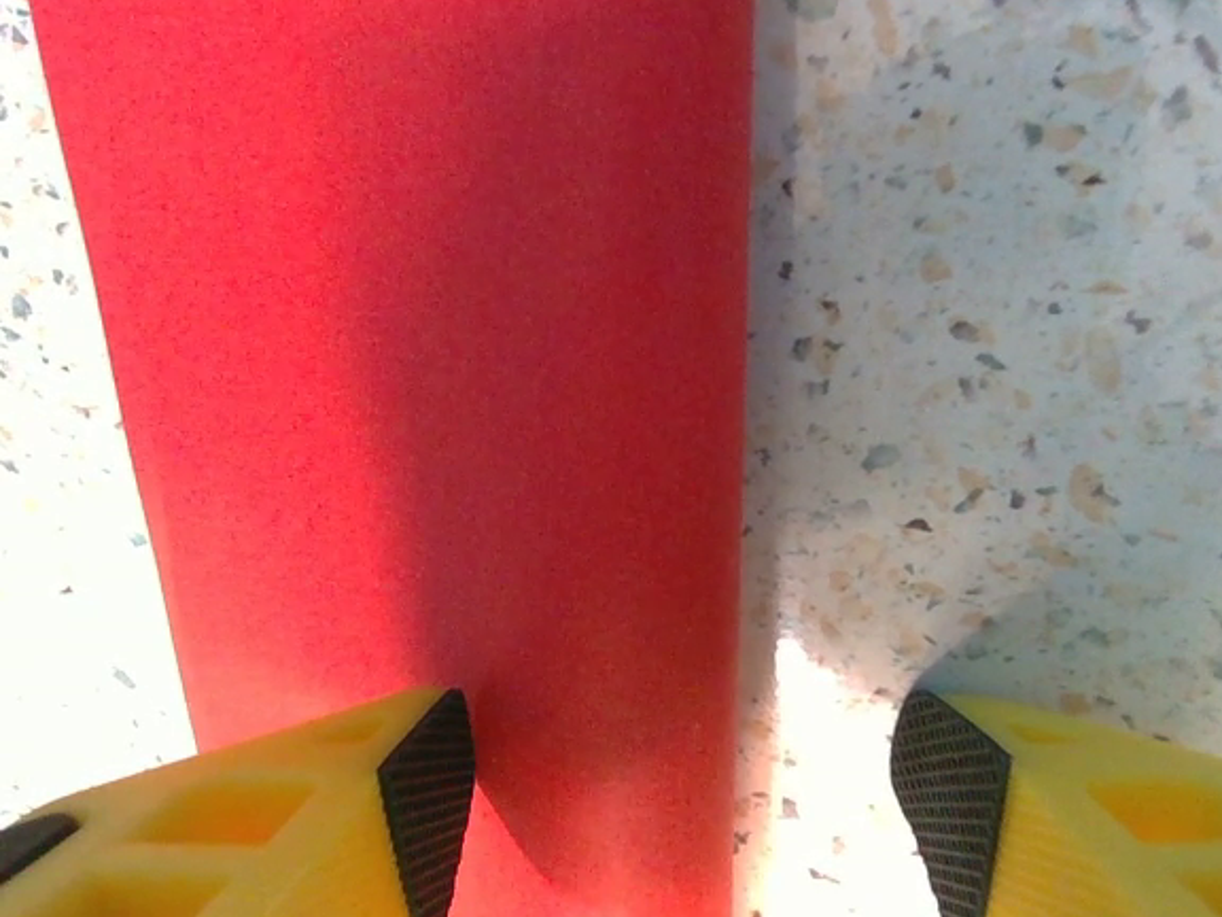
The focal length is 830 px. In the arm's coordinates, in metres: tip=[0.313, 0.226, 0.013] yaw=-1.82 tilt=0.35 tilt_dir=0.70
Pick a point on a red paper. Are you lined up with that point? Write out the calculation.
Red paper: pixel (408, 164)
Going straight down, the gripper lands at: (704, 710)
Offset right in the picture ≈ -0.031 m
Offset up in the picture ≈ 0.061 m
Picture right, in the arm's axes = (cos(yaw), sin(yaw)) = (cos(-1.82), sin(-1.82)) = (-0.247, -0.969)
Picture up, in the arm's axes = (-sin(yaw), cos(yaw)) = (0.969, -0.247)
Move = offset right · picture right + offset up · picture up = -0.031 · (-0.247, -0.969) + 0.061 · (0.969, -0.247) = (0.067, 0.015) m
New position = tip + move = (0.313, 0.226) + (0.067, 0.015) = (0.380, 0.241) m
Length of the move = √(0.067² + 0.015²) = 0.069 m
Lined up (within 0.02 m)? 0.069 ≥ 0.02, so no
